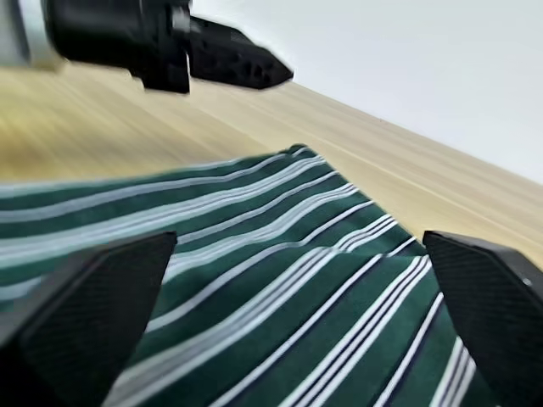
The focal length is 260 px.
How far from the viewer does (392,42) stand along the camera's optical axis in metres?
0.512

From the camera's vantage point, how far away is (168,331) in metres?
0.132

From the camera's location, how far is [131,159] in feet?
0.794

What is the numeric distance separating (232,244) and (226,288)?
1.46 inches

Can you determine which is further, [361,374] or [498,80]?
[498,80]

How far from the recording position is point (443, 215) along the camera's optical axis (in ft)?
0.960

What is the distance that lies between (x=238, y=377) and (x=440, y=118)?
0.584 metres

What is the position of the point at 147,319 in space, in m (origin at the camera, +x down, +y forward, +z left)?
(0.031, 0.080, 0.040)

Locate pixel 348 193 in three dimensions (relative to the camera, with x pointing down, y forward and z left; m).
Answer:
(-0.026, 0.267, -0.075)

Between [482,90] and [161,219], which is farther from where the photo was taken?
[482,90]

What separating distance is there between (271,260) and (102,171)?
0.554ft

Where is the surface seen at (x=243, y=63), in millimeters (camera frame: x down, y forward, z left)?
(-122, 203, 26)

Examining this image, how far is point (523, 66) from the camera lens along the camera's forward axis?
0.419 metres

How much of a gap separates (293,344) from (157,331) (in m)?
0.071

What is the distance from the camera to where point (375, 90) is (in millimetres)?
556

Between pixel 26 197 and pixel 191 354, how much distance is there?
0.151 metres

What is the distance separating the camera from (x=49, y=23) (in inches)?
6.49

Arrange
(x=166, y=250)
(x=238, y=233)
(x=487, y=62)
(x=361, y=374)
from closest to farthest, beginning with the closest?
1. (x=166, y=250)
2. (x=361, y=374)
3. (x=238, y=233)
4. (x=487, y=62)

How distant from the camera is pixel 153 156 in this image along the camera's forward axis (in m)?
0.253

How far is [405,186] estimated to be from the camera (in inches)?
12.87

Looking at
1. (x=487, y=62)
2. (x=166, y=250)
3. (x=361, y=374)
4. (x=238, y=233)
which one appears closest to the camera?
(x=166, y=250)

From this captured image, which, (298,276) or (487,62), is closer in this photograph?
(298,276)

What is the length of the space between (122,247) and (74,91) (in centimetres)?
37.2
